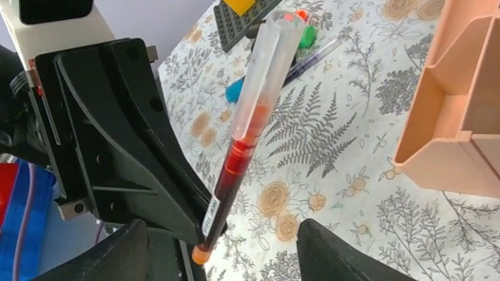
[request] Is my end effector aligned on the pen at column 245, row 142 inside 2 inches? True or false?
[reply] true
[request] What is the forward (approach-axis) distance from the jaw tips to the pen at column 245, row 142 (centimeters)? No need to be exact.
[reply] 2 centimeters
